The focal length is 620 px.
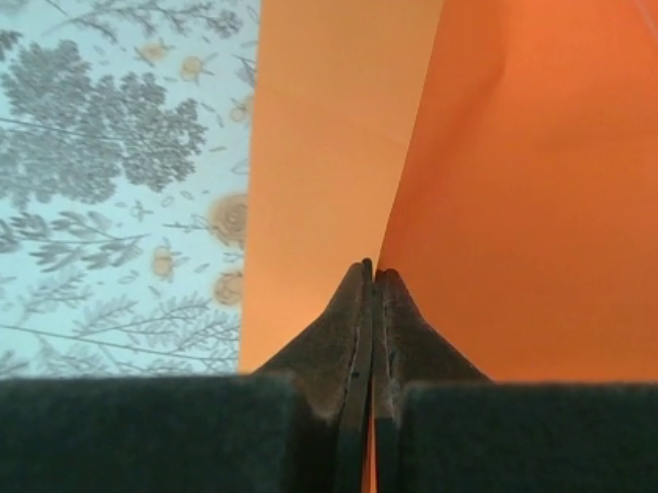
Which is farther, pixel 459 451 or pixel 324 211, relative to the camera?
pixel 324 211

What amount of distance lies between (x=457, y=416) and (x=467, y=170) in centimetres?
30.6

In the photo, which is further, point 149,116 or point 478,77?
point 149,116

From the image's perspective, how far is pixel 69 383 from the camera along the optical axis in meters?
0.037

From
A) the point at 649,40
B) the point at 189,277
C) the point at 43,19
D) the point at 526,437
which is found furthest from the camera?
the point at 43,19

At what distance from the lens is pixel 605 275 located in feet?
1.000

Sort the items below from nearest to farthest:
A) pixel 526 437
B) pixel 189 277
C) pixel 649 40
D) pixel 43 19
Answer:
pixel 526 437 → pixel 649 40 → pixel 189 277 → pixel 43 19

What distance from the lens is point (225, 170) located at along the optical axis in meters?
0.363

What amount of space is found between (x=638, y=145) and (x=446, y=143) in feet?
0.329

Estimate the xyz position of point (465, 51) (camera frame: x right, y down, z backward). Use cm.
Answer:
(7.6, -10.9, -33.3)

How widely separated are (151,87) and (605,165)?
0.267m

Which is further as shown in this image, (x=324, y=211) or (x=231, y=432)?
(x=324, y=211)

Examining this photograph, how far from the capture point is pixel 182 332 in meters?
0.359

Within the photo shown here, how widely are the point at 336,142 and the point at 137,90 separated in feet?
0.428

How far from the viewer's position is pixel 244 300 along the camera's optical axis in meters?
0.351

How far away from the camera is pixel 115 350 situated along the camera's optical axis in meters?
0.366

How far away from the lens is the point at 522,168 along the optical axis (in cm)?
31.9

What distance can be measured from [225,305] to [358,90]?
0.143 metres

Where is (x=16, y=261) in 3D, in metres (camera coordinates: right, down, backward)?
(-0.186, 0.008, -0.386)

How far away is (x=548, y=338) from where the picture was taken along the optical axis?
0.307 metres

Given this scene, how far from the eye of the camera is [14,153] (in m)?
0.394

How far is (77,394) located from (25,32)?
433 mm

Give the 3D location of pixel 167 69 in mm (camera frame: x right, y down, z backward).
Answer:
(-98, -108, -378)
